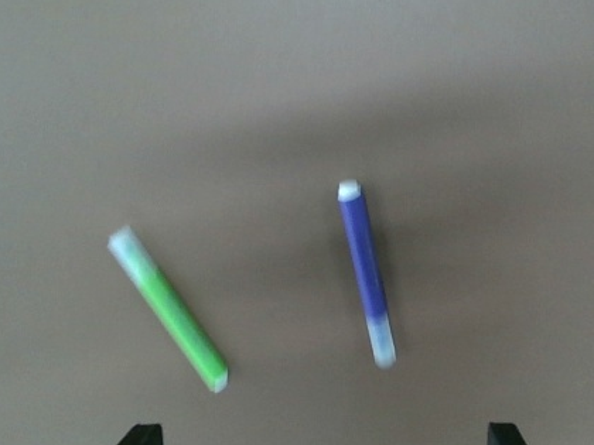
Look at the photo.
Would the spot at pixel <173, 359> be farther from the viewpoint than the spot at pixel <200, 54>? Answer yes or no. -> yes
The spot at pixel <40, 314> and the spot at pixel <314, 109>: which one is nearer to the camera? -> Between the spot at pixel <40, 314> and the spot at pixel <314, 109>, the one more in the foreground is the spot at pixel <314, 109>.
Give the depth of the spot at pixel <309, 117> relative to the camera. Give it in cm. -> The spot at pixel <309, 117> lies at roughly 34.3 cm from the camera.
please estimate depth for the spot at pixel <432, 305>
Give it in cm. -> Relative to the camera, the spot at pixel <432, 305> sits at a depth of 37.5 cm.
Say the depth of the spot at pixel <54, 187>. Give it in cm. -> The spot at pixel <54, 187> lies at roughly 38.2 cm from the camera.
